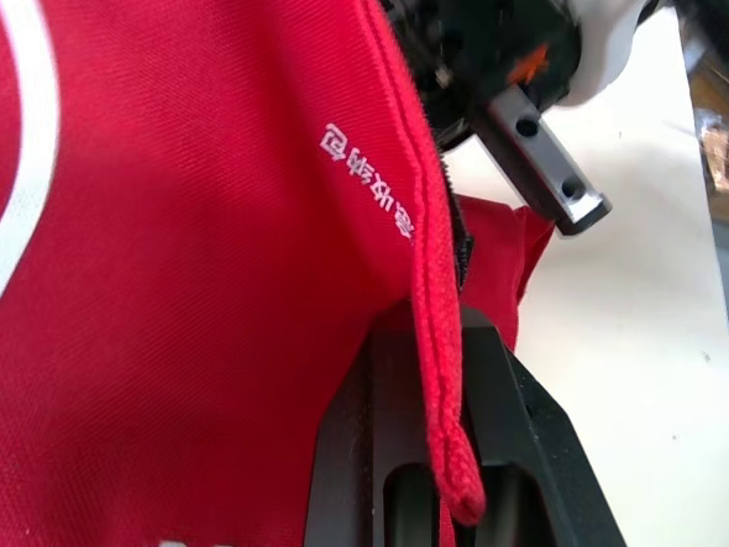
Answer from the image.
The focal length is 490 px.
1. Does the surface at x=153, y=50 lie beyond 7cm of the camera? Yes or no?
Yes
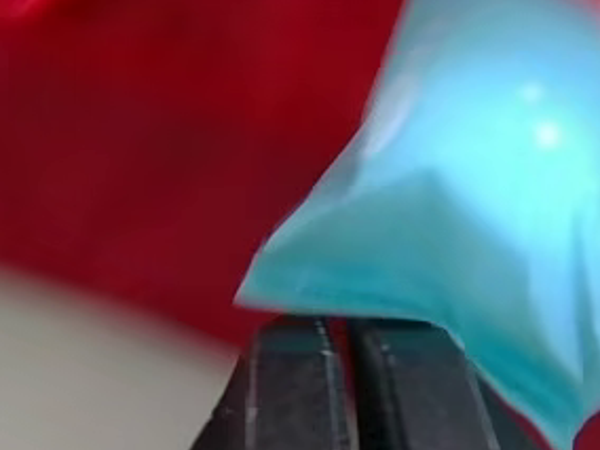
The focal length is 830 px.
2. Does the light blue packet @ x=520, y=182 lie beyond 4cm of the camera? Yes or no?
Yes
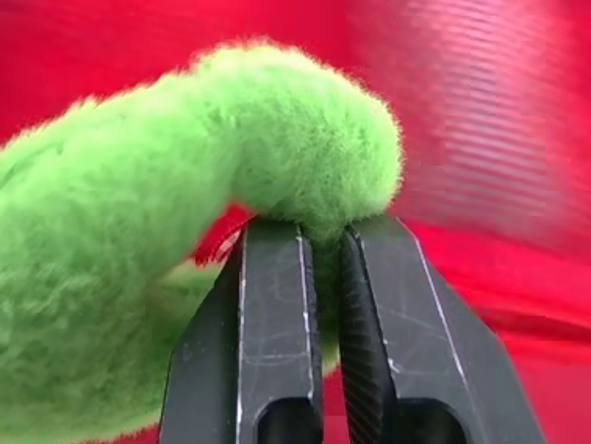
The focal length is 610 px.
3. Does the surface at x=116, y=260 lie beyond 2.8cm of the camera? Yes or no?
Yes
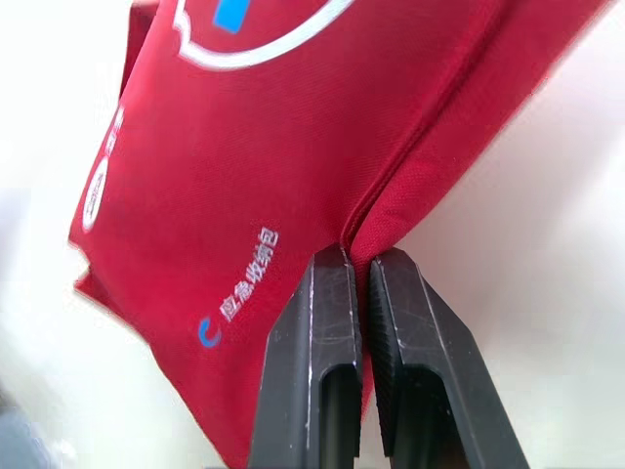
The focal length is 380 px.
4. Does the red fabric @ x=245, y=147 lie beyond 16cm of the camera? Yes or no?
No
